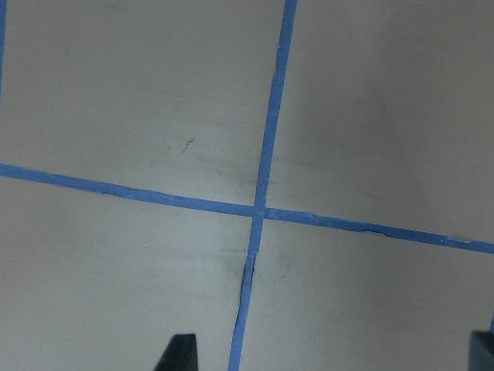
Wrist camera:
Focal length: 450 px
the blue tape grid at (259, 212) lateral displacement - 45 mm to the left.
